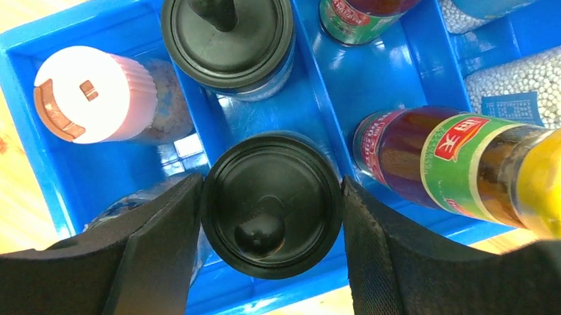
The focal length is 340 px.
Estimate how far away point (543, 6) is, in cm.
22.6
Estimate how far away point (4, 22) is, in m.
0.269
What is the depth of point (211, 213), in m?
0.139
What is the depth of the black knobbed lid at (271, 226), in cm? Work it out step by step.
Physical size ~ 6.0 cm
Endpoints: (271, 133), (271, 278)
Size in pixels = 278 - 133 = 145 px
Depth = focal length * physical size / size in pixels = 340 * 6.0 / 145 = 14.1 cm
